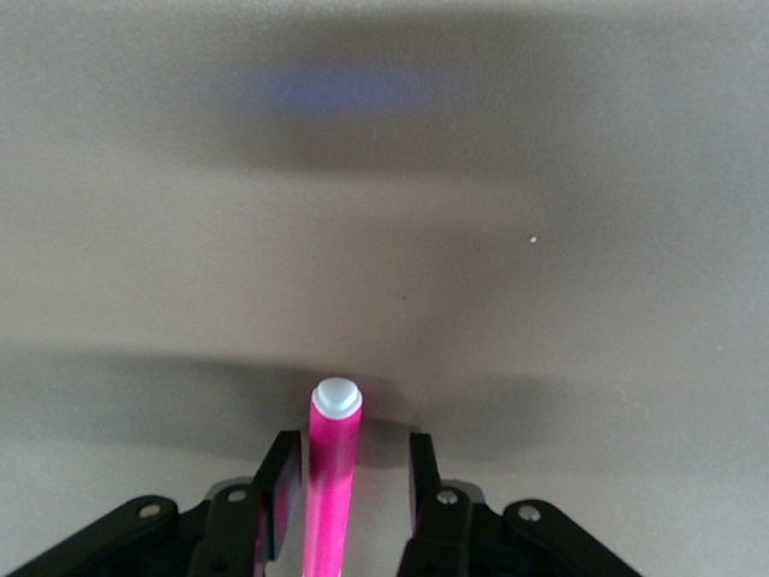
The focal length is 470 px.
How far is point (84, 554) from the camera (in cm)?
9.4
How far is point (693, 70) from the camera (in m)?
0.104
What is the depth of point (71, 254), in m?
0.130
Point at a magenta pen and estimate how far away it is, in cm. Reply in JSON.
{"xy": [338, 399], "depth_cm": 13.9}
